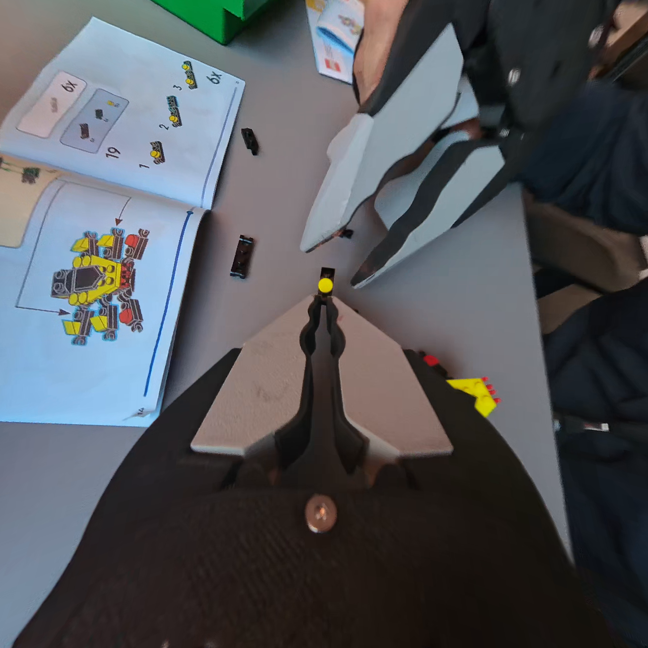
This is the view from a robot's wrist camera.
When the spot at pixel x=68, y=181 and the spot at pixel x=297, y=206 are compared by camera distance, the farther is the spot at pixel x=297, y=206.
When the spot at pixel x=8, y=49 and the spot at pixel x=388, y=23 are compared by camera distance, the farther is the spot at pixel x=8, y=49.
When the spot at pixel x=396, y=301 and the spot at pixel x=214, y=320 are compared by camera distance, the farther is the spot at pixel x=396, y=301.
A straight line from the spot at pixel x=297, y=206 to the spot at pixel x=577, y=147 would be 12.3 inches long.
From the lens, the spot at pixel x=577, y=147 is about 11.2 inches away.
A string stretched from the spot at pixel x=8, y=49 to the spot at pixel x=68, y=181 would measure 4.6 inches.
